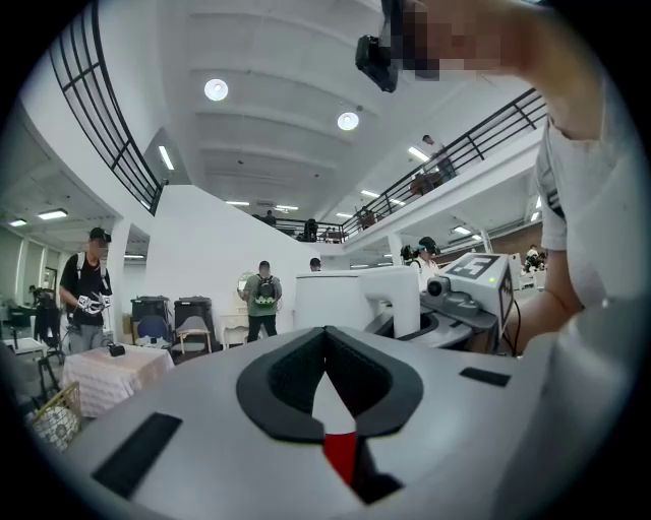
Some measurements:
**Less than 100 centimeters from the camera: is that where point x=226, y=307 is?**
nope

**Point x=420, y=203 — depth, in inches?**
approximately 104.7 inches

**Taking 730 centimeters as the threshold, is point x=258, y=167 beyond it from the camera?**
nope

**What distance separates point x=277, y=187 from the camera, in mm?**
approximately 4528 millimeters

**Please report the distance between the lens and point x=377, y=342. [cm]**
approximately 7.6 centimeters

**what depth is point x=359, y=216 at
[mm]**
approximately 4426 millimeters

